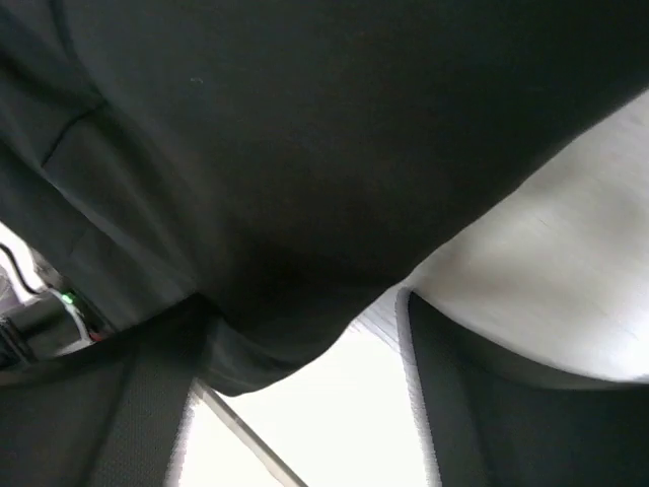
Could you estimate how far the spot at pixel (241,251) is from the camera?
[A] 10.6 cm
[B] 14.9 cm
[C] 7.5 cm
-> B
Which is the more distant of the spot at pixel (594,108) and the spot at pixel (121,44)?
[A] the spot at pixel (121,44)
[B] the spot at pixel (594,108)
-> A
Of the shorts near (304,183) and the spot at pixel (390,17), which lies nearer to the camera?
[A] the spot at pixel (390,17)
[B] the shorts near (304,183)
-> A
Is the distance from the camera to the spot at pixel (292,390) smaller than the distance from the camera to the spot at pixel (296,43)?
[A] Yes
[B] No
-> B
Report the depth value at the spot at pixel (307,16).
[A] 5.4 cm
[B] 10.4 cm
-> B
